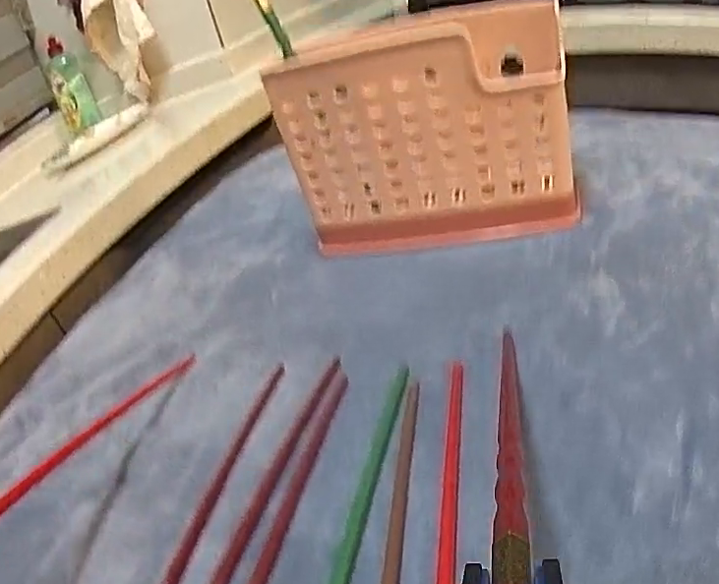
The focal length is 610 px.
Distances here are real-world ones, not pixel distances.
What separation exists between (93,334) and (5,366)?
0.366ft

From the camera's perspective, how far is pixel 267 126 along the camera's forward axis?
81.7cm

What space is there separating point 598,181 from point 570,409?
0.232m

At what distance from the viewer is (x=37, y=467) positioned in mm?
370

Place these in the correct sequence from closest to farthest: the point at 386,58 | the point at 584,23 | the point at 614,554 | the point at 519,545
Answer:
1. the point at 519,545
2. the point at 614,554
3. the point at 386,58
4. the point at 584,23

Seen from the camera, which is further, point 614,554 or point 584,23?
point 584,23

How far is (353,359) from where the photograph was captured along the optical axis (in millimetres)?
342

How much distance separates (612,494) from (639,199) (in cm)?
24.9

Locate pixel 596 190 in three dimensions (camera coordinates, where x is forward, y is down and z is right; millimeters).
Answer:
(420, -80, 167)

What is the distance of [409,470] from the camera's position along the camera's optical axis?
264mm

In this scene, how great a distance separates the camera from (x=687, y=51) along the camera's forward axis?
0.616 m

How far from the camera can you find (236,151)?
30.18 inches

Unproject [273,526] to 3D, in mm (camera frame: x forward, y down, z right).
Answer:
(261, 103, -42)

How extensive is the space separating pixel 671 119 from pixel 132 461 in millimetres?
520

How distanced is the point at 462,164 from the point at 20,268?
0.443 meters

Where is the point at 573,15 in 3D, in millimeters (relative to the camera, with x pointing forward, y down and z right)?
(704, -374, 248)

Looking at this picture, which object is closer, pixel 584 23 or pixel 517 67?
pixel 517 67

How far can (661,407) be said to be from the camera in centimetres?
24.6

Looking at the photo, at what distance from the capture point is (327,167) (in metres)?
0.407

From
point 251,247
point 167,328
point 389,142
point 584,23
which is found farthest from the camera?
point 584,23

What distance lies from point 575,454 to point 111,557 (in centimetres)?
24.1

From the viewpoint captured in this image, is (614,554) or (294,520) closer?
(614,554)

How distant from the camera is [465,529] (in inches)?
9.06
